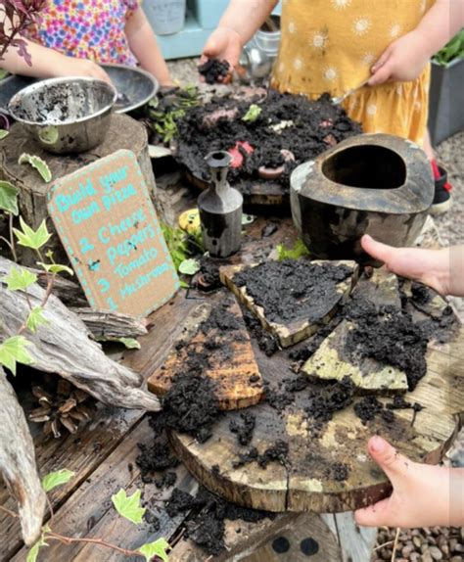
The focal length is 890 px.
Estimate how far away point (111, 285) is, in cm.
121.4
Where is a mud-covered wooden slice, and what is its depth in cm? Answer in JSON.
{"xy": [292, 294], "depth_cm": 120.1}
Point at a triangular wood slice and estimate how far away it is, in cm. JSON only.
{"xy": [314, 306], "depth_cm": 117.8}
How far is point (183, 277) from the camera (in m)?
1.330
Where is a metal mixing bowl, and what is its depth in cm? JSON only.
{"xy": [66, 113], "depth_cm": 133.8}
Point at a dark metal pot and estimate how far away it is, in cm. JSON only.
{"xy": [361, 196], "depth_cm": 124.2}
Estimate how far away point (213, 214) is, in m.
1.291
